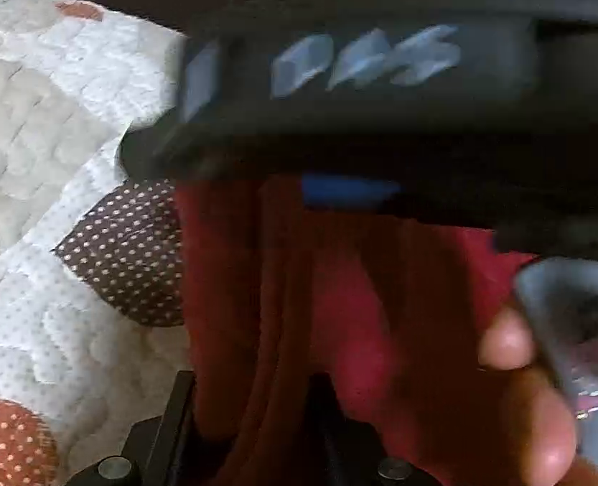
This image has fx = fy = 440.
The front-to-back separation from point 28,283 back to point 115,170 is 5 cm.
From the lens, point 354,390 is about 15 cm away.
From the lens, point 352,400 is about 14 cm away.
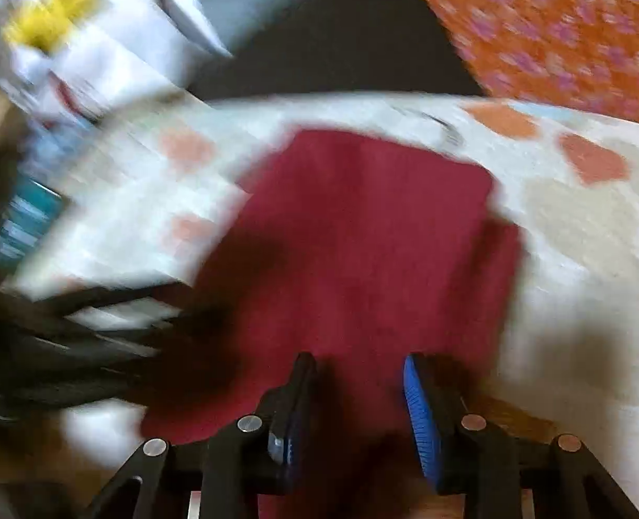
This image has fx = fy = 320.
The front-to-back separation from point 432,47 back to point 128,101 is 26 cm.
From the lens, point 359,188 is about 22 cm away.
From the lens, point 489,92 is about 38 cm away.
